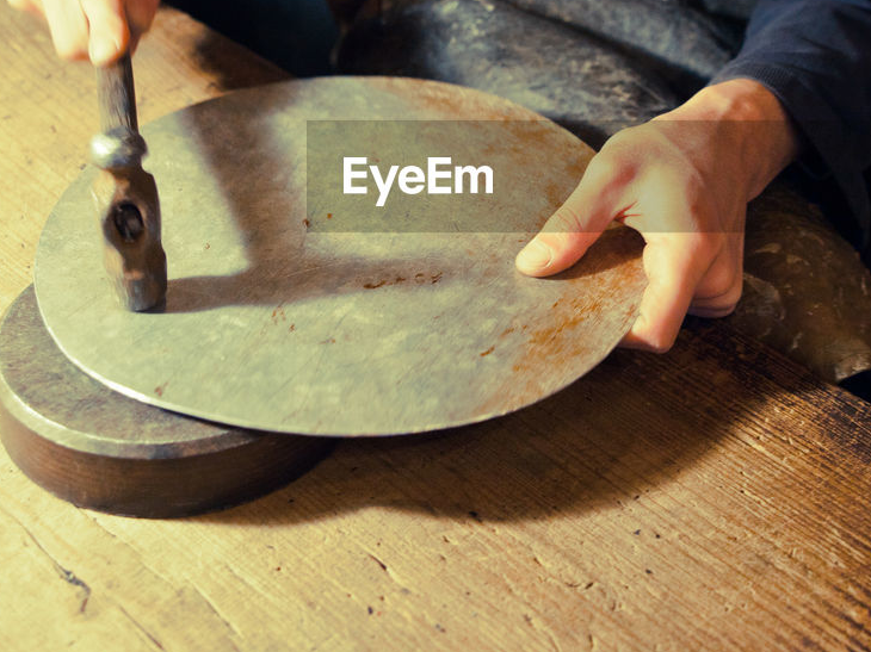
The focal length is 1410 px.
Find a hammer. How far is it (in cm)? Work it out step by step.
Position in the image: (127, 193)
Edges: (111, 64), (142, 309)
Apparent size = √((142 - 111)² + (309 - 64)²) = 247 px
Physical size ≈ 11.5 cm
Distance = focal length · physical size / apparent size = 1410 · 11.5 / 247 = 65.6 cm
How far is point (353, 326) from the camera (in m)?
0.66
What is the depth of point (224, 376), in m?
0.63
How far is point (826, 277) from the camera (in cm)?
84.3
